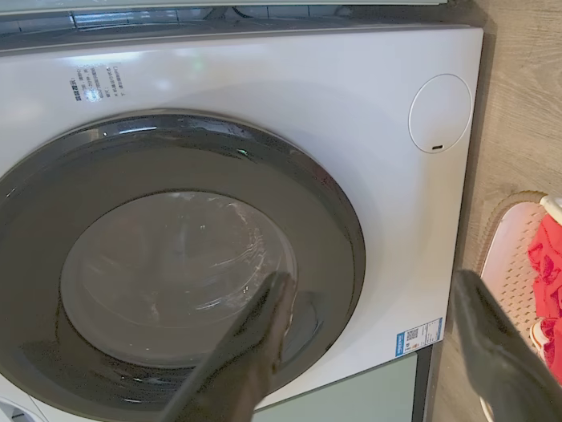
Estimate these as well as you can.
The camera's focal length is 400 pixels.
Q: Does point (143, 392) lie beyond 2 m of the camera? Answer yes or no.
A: No.
